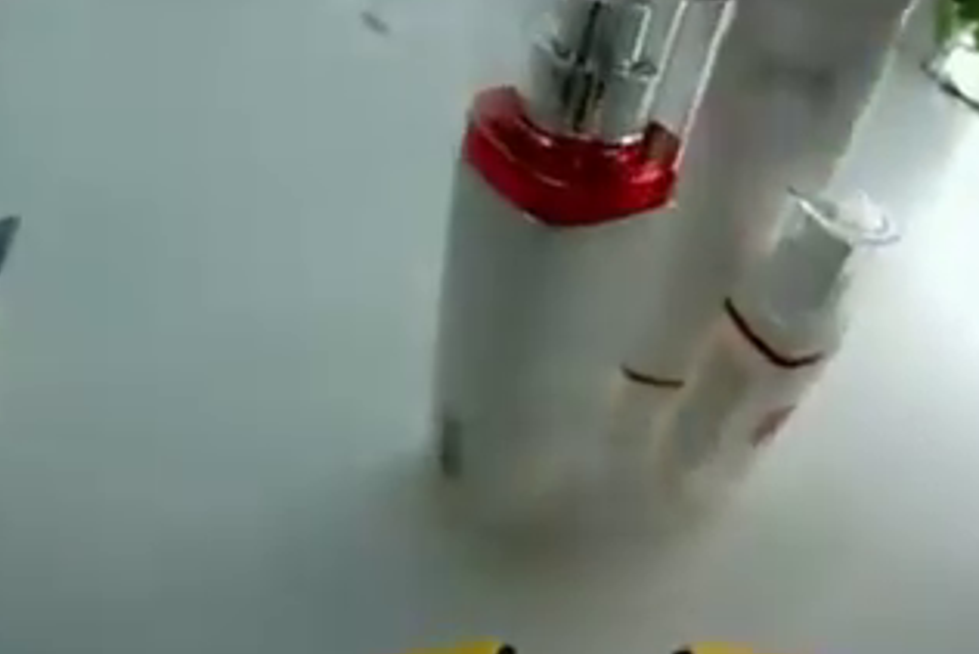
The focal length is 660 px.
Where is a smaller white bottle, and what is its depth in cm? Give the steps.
Location: (772, 342)
Endpoints: (719, 314), (816, 375)
Size in pixels = sqrt((816 - 719)^2 + (375 - 314)^2) = 115 px
Actual size ≈ 3.1 cm
Distance from the camera = focal length * actual size / size in pixels = 660 * 3.1 / 115 = 17.8 cm
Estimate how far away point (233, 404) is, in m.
0.210
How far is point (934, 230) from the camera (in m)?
0.435
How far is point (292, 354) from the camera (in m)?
0.231
